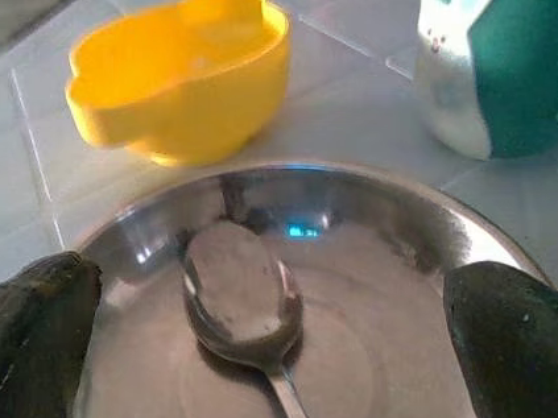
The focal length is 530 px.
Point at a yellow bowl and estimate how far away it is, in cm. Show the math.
Location: (141, 100)
Edge pixels: (74, 119), (288, 51)
Span in the image = sqrt((288 - 74)^2 + (119 - 51)^2) = 225 px
Real span: about 9.7 cm
Depth = focal length * real span / span in the image = 530 * 9.7 / 225 = 22.8 cm
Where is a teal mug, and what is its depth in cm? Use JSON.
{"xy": [528, 15], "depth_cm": 18.1}
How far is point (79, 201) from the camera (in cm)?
26.6
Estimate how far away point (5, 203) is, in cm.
27.5
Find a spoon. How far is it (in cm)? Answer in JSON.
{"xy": [240, 292], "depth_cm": 19.0}
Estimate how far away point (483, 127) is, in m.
0.219
